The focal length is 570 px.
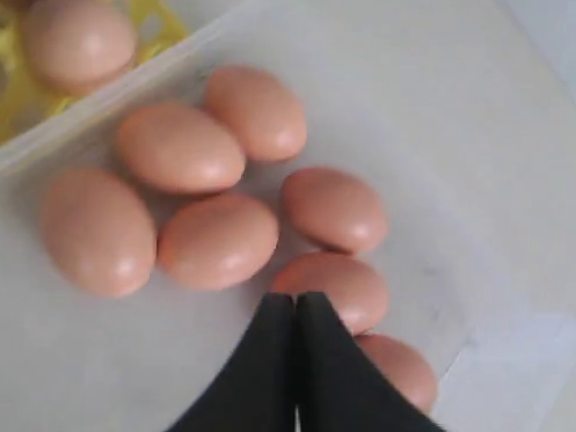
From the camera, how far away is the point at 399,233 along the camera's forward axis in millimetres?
344

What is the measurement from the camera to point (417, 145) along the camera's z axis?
367mm

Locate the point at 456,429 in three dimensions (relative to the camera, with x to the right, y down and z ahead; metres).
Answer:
(0.095, 0.121, 0.337)

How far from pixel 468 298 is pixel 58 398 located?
23.7 centimetres

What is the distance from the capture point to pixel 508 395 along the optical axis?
1.175 feet

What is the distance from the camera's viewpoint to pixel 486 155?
395 millimetres

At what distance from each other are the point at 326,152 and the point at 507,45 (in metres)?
0.196

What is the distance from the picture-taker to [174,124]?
0.246 meters

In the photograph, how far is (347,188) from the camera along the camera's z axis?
0.907 ft

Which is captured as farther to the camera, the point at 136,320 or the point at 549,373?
the point at 549,373

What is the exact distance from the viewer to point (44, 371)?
0.800 ft

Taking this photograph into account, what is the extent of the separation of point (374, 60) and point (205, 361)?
0.705 feet

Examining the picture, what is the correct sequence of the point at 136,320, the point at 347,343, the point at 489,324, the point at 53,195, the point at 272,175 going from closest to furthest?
the point at 347,343 → the point at 53,195 → the point at 136,320 → the point at 272,175 → the point at 489,324

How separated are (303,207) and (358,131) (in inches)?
3.75

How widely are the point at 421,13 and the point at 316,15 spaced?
0.288 feet

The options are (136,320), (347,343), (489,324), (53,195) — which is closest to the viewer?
(347,343)

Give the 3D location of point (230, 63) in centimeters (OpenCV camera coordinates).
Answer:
(-3.3, -8.6, 31.8)

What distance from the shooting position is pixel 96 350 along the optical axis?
0.254 meters

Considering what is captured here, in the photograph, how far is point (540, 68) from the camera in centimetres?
44.1

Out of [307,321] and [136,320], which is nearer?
[307,321]

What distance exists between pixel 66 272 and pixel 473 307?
0.801 ft

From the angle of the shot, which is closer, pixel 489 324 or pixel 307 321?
pixel 307 321

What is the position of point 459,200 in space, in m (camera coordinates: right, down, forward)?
(0.112, -0.010, 0.374)
